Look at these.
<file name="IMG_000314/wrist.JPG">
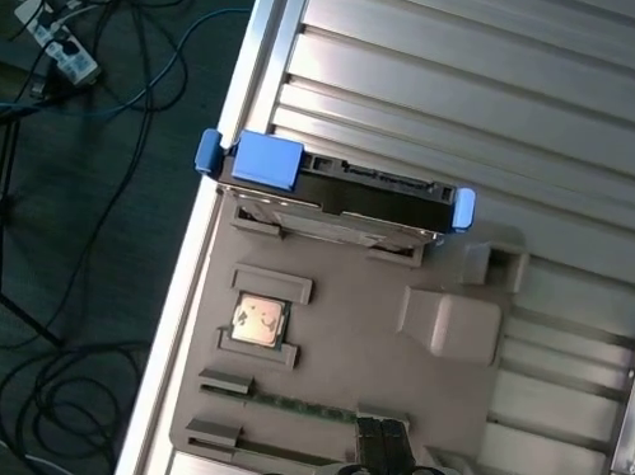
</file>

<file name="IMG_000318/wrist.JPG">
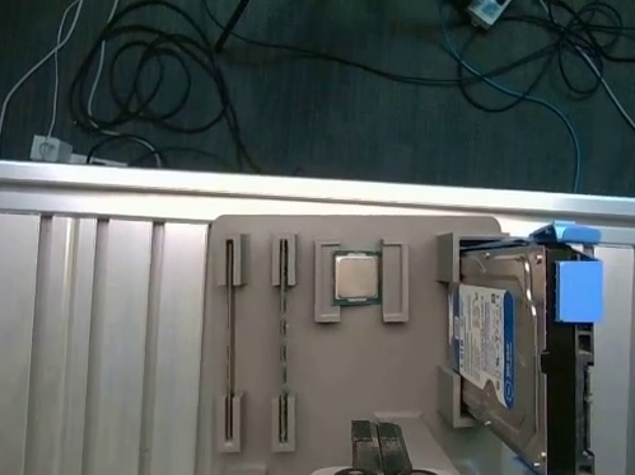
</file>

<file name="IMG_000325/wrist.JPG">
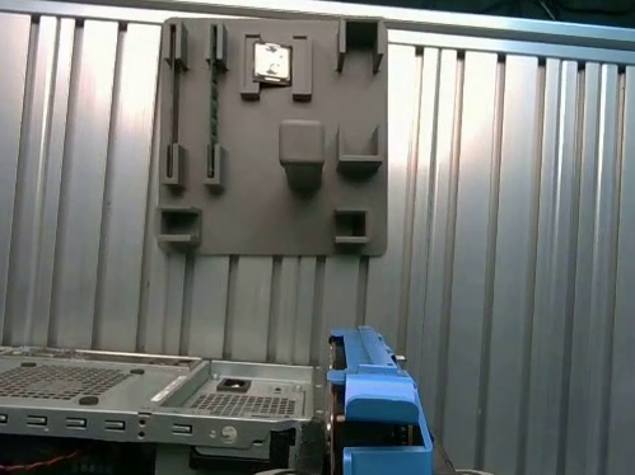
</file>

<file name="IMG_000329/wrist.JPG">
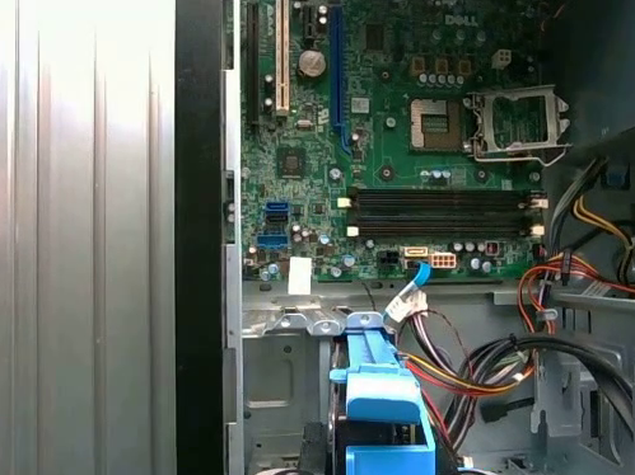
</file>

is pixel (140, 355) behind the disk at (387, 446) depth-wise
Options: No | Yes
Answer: Yes
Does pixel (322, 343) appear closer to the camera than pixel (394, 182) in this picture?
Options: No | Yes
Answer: Yes
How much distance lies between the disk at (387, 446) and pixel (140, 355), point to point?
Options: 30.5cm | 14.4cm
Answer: 30.5cm
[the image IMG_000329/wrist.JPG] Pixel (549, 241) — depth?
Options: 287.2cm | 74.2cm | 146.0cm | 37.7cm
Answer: 37.7cm
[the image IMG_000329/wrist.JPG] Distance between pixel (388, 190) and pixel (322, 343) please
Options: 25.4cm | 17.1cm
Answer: 17.1cm
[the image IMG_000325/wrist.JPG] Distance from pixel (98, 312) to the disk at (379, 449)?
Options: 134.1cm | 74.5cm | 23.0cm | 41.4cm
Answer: 41.4cm
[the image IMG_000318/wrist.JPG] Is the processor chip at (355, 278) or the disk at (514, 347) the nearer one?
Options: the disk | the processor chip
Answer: the disk
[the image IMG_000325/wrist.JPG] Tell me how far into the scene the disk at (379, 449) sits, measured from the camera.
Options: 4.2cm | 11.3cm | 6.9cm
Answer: 11.3cm
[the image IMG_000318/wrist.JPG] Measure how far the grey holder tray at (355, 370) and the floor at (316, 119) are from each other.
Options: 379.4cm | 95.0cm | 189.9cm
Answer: 95.0cm
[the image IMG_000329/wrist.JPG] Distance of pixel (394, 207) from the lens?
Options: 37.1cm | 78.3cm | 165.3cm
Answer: 37.1cm
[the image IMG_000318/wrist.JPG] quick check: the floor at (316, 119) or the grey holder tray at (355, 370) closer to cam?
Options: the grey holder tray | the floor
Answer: the grey holder tray
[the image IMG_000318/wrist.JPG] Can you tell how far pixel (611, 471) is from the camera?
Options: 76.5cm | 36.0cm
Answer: 36.0cm
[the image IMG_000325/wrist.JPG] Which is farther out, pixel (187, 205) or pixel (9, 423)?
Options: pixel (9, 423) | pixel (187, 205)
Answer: pixel (187, 205)
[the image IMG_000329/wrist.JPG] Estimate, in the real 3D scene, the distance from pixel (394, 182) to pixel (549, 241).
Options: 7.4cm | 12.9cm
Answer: 12.9cm
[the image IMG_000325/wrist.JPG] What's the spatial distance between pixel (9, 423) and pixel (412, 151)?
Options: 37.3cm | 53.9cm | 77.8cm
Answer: 37.3cm
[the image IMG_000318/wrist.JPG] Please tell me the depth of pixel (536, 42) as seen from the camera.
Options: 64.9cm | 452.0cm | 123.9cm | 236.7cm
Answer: 123.9cm
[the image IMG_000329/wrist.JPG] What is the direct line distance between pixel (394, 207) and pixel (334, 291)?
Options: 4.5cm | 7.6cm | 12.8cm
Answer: 7.6cm
